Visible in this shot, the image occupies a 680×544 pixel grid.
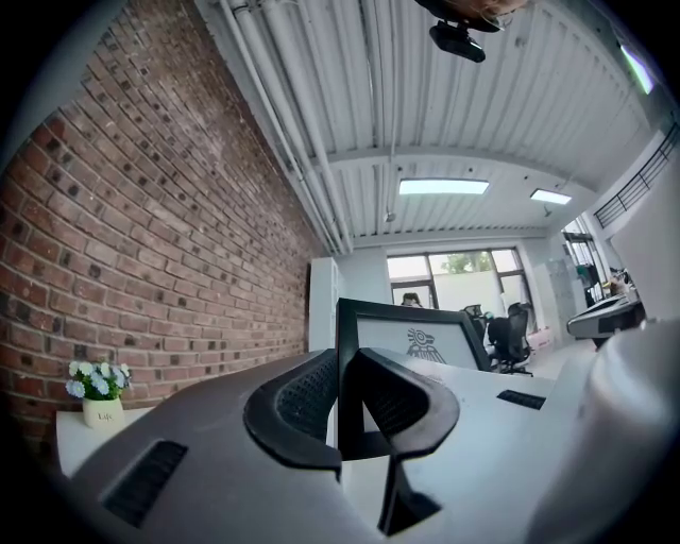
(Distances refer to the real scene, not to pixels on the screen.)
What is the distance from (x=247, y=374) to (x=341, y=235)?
2.782 meters

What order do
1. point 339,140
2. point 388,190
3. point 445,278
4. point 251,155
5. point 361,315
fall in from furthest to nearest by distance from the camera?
1. point 445,278
2. point 388,190
3. point 339,140
4. point 251,155
5. point 361,315

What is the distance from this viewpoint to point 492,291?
8.965 ft

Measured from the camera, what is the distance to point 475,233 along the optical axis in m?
2.851

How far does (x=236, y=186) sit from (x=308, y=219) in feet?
4.301

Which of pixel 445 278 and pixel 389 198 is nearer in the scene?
pixel 389 198

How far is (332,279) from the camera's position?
5.911ft

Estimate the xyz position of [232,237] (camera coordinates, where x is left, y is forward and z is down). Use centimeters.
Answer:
(63.5, 80.2, -19.1)

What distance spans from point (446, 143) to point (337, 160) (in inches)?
50.65

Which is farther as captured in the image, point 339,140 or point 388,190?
point 388,190

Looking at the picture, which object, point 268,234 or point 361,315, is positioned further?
point 268,234

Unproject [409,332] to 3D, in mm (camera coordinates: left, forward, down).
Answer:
(-57, 128, 53)

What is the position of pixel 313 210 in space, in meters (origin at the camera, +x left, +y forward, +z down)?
(0.381, 1.971, -0.768)

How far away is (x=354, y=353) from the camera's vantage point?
0.111m

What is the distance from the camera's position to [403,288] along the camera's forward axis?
124.55 inches

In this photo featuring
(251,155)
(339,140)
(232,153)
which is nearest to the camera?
(232,153)

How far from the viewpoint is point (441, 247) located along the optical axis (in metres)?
3.087

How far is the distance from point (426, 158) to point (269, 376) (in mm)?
2064

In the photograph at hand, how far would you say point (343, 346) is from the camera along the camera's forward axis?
0.111 metres

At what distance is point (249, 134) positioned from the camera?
34.07 inches

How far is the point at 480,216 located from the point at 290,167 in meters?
3.373

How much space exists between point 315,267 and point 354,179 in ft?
4.179

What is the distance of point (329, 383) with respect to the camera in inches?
3.64
